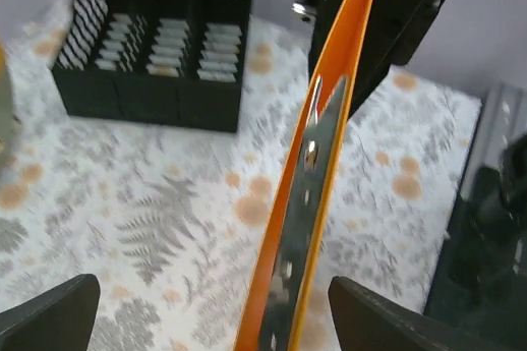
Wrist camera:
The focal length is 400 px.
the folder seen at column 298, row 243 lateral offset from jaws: 27mm right
